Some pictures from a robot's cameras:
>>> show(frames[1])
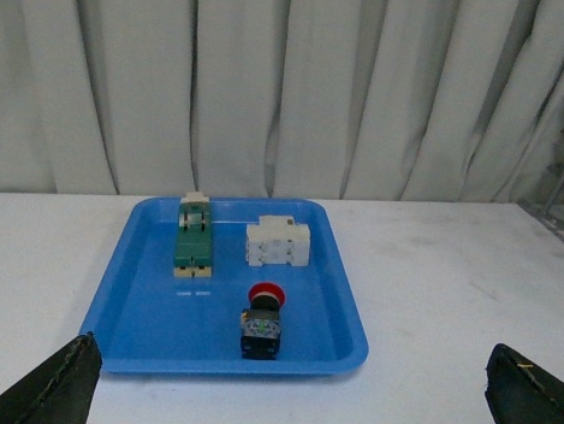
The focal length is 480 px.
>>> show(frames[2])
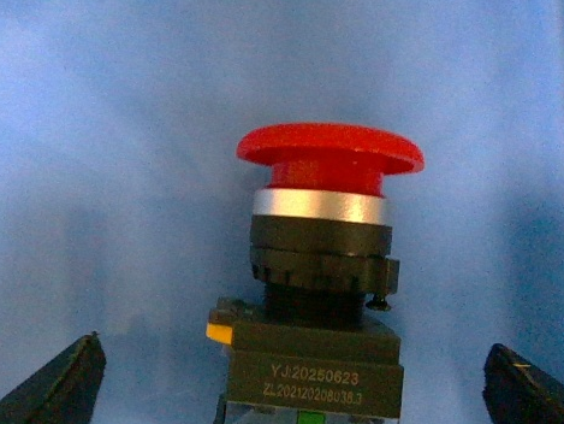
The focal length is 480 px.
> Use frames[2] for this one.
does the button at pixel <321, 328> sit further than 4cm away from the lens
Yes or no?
Yes
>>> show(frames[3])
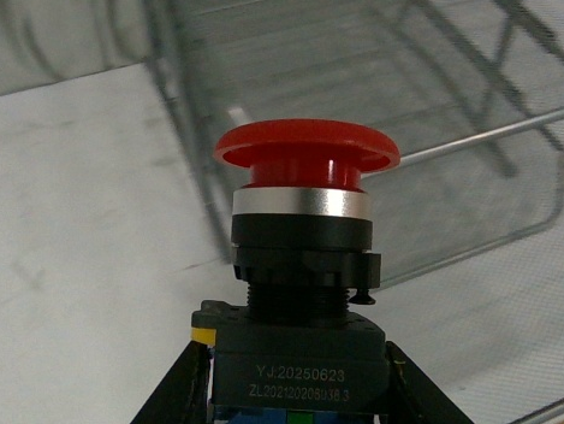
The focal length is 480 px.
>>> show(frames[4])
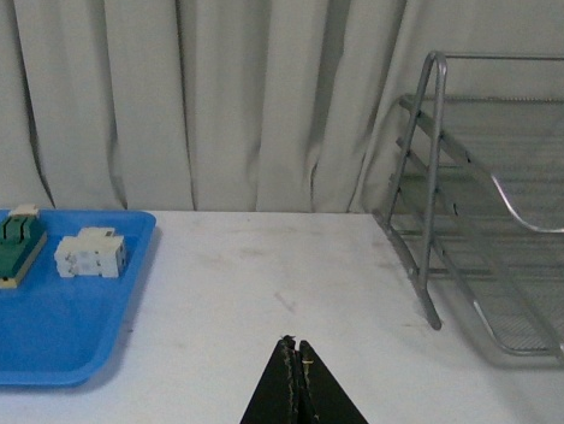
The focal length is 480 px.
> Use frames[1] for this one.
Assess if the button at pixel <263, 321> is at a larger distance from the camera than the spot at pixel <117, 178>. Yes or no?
No
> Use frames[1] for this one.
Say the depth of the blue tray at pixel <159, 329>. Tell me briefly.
I'd say 47.4cm.
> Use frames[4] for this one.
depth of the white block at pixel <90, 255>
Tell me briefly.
Maybe 55.3cm.
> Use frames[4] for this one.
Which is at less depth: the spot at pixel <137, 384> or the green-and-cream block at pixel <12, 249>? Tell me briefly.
The nearer one is the spot at pixel <137, 384>.
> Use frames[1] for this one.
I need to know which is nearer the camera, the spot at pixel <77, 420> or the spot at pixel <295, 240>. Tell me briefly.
It looks like the spot at pixel <77, 420> is nearer.
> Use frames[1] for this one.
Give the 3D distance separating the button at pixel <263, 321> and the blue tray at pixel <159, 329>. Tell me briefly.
About 11.2cm, straight-line.
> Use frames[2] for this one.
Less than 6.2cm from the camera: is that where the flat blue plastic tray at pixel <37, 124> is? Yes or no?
No
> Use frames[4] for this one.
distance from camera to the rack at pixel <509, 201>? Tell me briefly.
Roughly 41.0cm from the viewpoint.
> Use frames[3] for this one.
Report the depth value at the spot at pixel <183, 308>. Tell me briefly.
36.6cm from the camera.
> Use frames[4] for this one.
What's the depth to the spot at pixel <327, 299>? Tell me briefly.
The camera is 56.2cm from the spot at pixel <327, 299>.
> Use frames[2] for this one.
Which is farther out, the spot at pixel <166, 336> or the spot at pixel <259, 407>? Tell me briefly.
That would be the spot at pixel <166, 336>.
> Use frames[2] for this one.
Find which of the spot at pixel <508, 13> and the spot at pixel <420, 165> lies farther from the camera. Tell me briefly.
The spot at pixel <508, 13>, I'd say.
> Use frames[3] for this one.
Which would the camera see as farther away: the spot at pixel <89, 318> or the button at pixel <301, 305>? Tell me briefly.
The more distant is the spot at pixel <89, 318>.
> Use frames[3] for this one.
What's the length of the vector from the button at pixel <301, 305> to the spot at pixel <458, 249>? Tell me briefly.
About 35.3cm.
